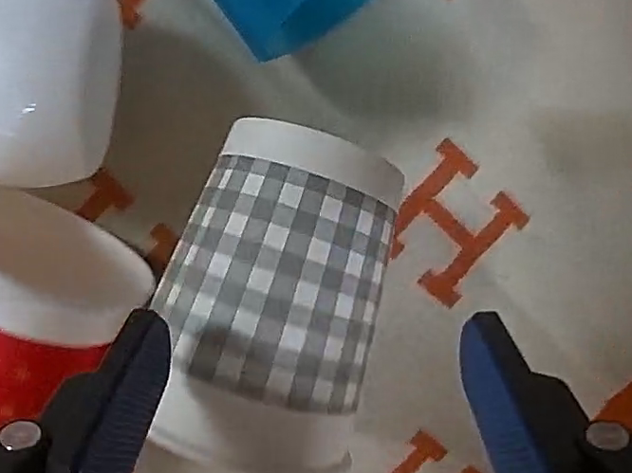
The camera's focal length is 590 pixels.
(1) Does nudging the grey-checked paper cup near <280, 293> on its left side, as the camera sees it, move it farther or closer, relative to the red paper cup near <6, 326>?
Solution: Farther
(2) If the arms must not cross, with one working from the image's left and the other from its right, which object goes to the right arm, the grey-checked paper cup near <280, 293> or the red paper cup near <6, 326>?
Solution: The grey-checked paper cup
